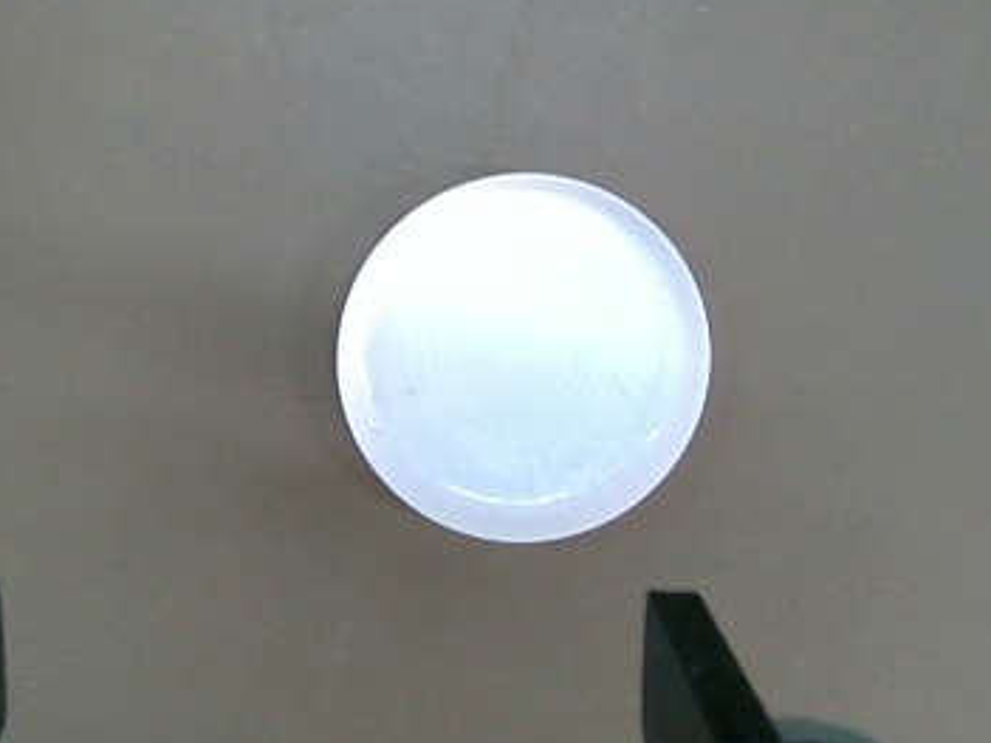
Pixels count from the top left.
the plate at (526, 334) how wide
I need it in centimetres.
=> 18.5 centimetres
